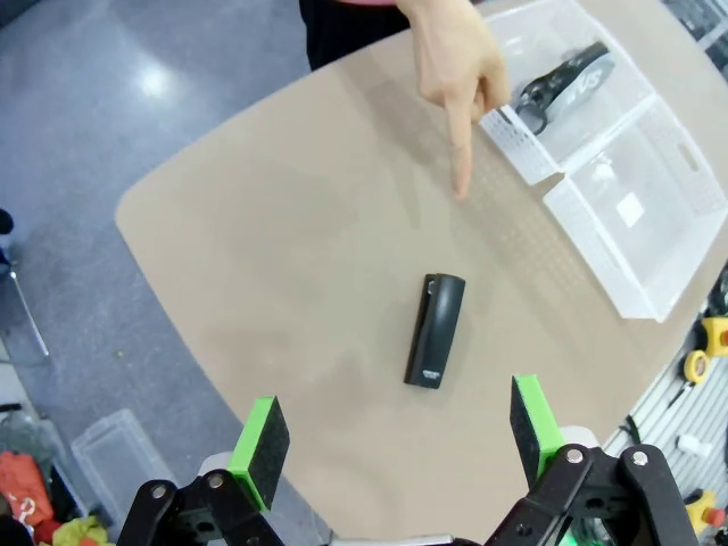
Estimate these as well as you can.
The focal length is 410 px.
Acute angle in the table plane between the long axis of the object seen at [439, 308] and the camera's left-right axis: 75°
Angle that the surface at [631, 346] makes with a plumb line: 90°
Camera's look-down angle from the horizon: 77°
